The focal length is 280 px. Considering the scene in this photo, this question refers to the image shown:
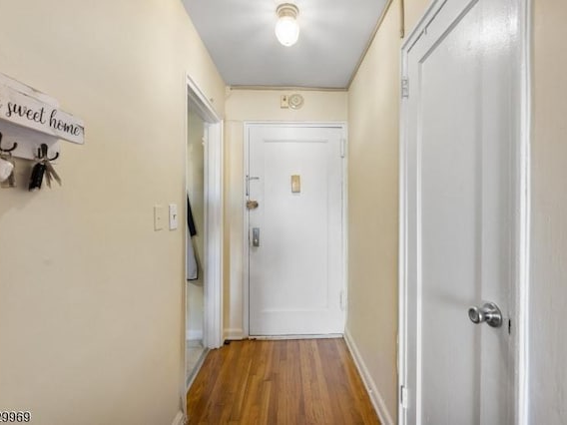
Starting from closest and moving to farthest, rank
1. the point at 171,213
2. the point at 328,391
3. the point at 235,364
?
1. the point at 171,213
2. the point at 328,391
3. the point at 235,364

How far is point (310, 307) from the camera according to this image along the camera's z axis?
8.51 ft

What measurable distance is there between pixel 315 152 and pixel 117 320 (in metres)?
2.00

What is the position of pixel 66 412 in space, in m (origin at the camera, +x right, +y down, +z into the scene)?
(-0.60, 0.56, 0.82)

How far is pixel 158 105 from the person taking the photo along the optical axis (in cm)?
133

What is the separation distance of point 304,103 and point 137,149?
5.84 ft

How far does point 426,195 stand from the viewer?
3.61 ft

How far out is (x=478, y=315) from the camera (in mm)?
768

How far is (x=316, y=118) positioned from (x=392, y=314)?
1.81 metres

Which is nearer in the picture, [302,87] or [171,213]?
[171,213]

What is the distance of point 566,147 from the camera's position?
1.78 ft

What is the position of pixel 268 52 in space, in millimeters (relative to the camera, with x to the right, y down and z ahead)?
(-106, -1135, 2019)

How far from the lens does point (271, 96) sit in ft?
8.49

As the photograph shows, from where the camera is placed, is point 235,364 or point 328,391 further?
point 235,364

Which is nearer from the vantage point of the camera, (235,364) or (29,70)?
(29,70)

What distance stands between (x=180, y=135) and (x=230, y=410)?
1633mm

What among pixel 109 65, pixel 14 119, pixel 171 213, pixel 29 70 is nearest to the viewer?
pixel 14 119

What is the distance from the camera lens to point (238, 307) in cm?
260

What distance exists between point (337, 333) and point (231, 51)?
249 centimetres

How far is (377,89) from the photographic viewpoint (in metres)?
1.69

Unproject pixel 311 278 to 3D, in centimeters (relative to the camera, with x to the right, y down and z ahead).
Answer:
(26, 61, 259)

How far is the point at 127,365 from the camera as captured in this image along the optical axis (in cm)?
110

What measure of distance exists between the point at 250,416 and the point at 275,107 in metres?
2.34
